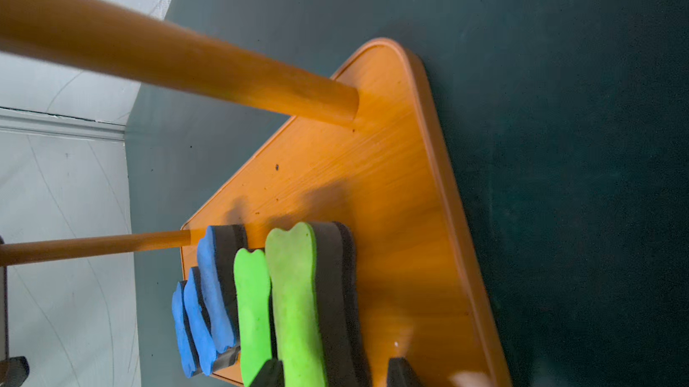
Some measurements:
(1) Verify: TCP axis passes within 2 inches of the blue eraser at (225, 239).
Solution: No.
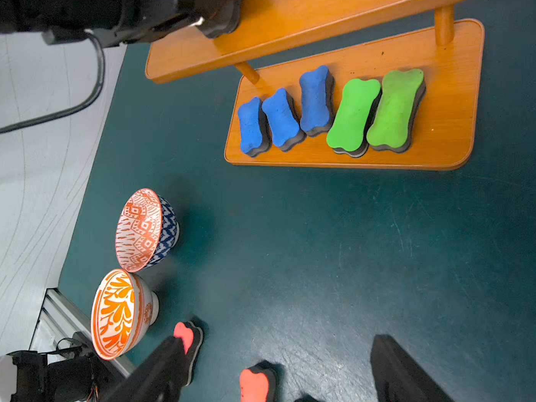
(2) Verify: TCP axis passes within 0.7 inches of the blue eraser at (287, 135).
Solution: No.
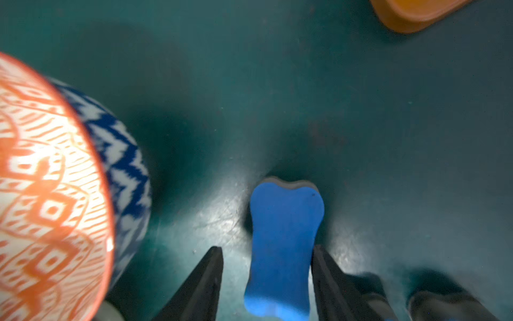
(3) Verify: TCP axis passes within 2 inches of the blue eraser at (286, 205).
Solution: Yes.
